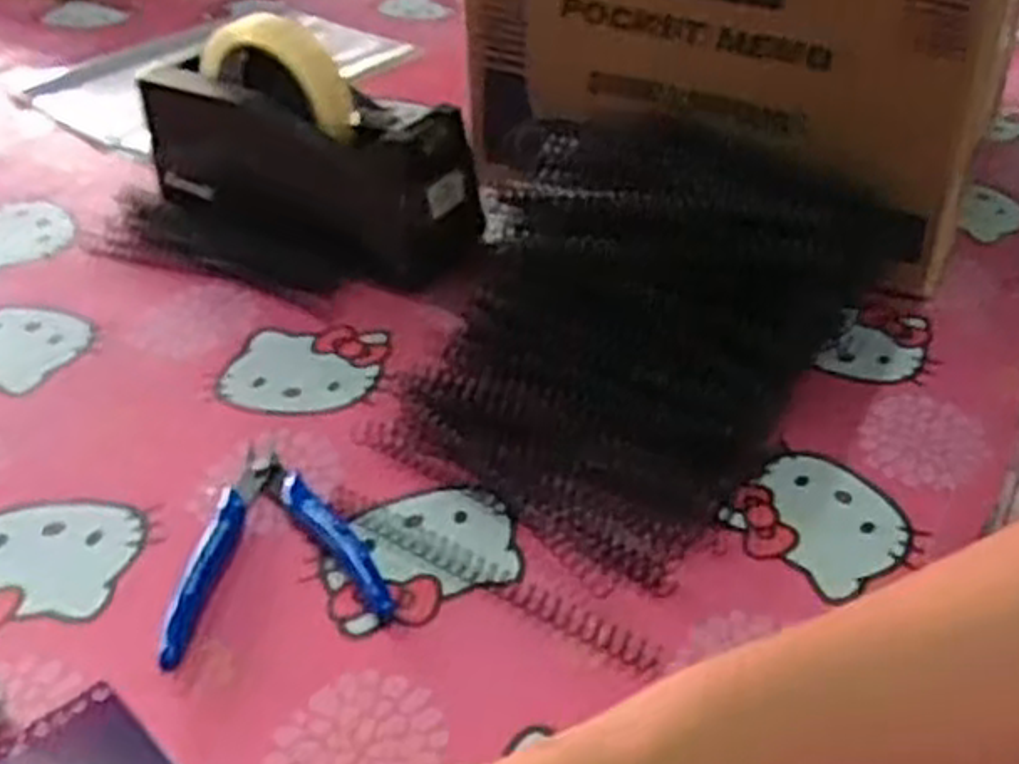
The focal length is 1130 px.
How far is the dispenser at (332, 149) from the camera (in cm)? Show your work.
Edge pixels: (137, 82), (484, 212)
Physical size ≈ 21.5 cm
Apparent size = √((484 − 137)² + (212 − 82)²) = 371 px
Distance = focal length × physical size ÷ apparent size = 1130 × 21.5 ÷ 371 = 65.5 cm
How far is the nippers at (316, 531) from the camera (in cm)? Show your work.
Edge pixels: (166, 610), (397, 610)
Physical size ≈ 9.7 cm
Apparent size = 397 − 166 = 231 px
Distance = focal length × physical size ÷ apparent size = 1130 × 9.7 ÷ 231 = 47.5 cm
